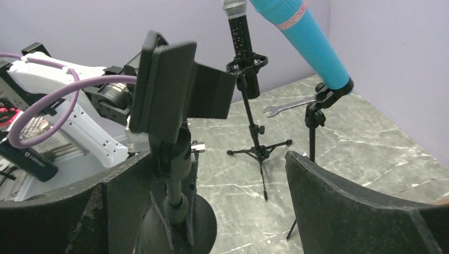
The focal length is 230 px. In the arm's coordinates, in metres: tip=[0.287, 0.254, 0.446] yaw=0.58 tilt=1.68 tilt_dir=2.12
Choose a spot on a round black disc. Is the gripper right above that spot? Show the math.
Round black disc: at (150, 228)
Spot straight below the gripper: below the picture
Offset right in the picture ≈ -0.145 m
Offset up in the picture ≈ 0.035 m
Picture right, in the arm's axes = (cos(yaw), sin(yaw)) = (cos(0.58), sin(0.58)) = (0.836, 0.548)
Picture up, in the arm's axes = (-sin(yaw), cos(yaw)) = (-0.548, 0.836)
Move = offset right × picture right + offset up × picture up = -0.145 × (0.836, 0.548) + 0.035 × (-0.548, 0.836) = (-0.140, -0.050) m
Goal = tip + move = (0.287, 0.254) + (-0.140, -0.050) = (0.147, 0.204) m
Distance to move = √((-0.140)² + (-0.050)²) = 0.149 m
Lined up (within 0.02 m)? 0.149 ≥ 0.02, so no
